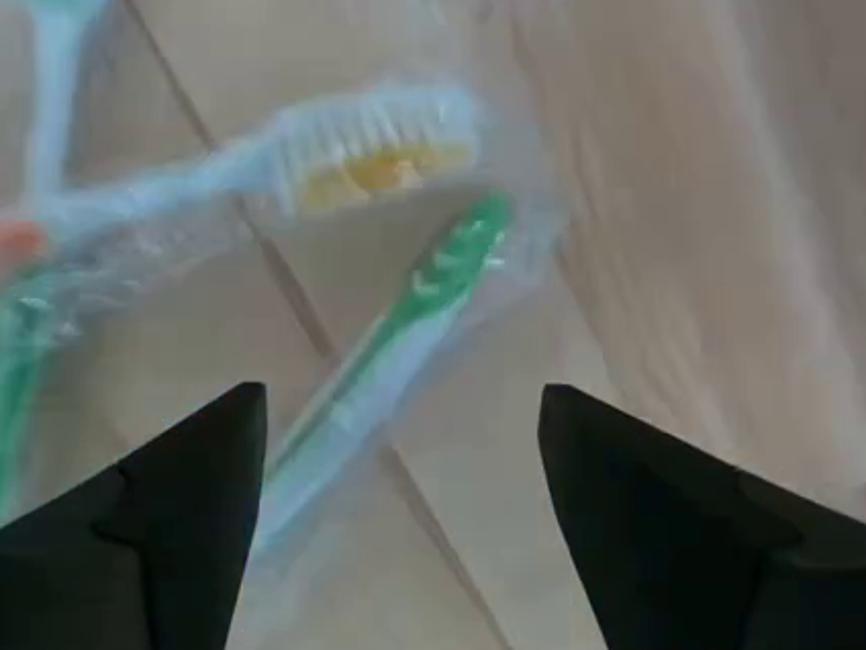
What's the left-right separation from the fingertips to the toothbrush at pixel (352, 405)? Report lengths in mm. Roughly is fine.
8 mm to the left
In the direction the gripper is pointing, how far off is the toothbrush at pixel (352, 405)?
A: 63 mm
B: 33 mm
C: 17 mm
C
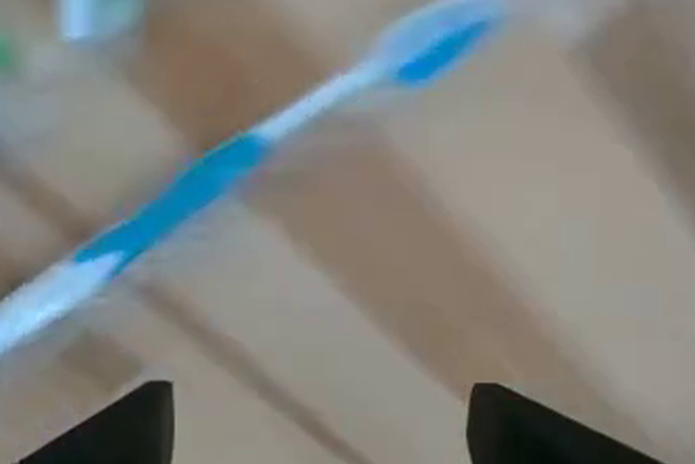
What's the left-right separation from the fingertips to the toothbrush at pixel (427, 42)?
A: 33 mm to the right
B: 33 mm to the left
A
In the direction the gripper is pointing, how far off is the toothbrush at pixel (427, 42)?
A: 91 mm
B: 130 mm
A
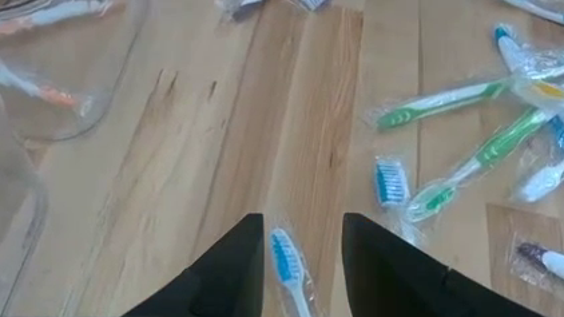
What's the left-right separation from the fingertips to the green-handled toothbrush at pixel (437, 193)?
A: 83 mm to the right
B: 83 mm to the left
A
In the direction the gripper is pointing, how far off is the green-handled toothbrush at pixel (437, 193)?
A: 207 mm
B: 125 mm
C: 341 mm
D: 76 mm
B
